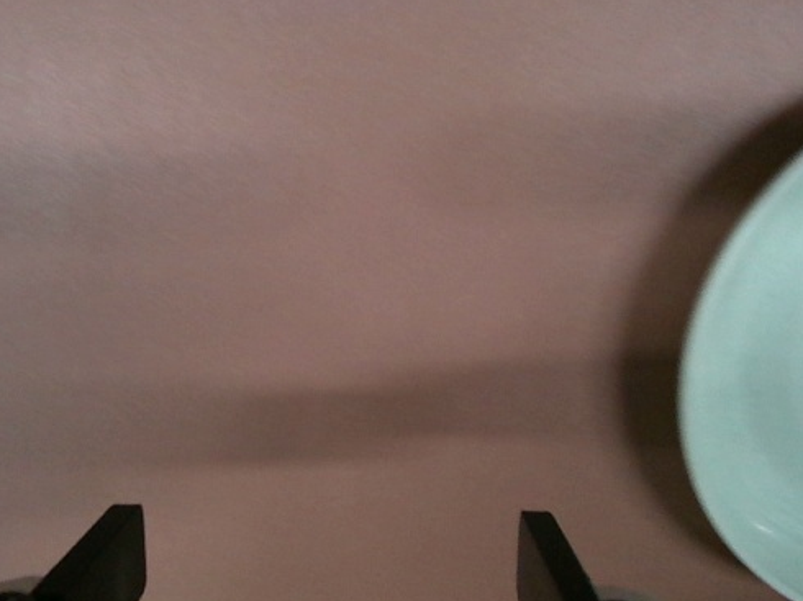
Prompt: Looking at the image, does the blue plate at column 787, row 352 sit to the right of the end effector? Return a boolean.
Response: true

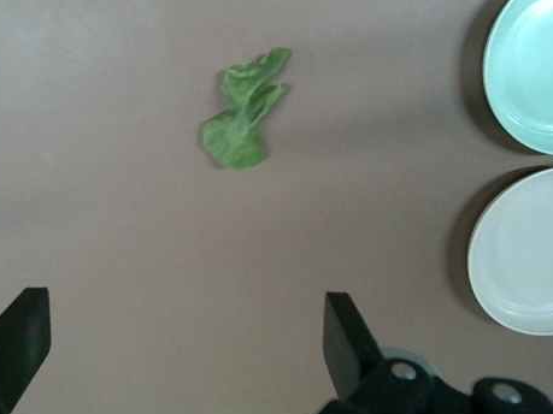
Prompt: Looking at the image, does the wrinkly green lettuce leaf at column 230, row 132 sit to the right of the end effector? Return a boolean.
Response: true

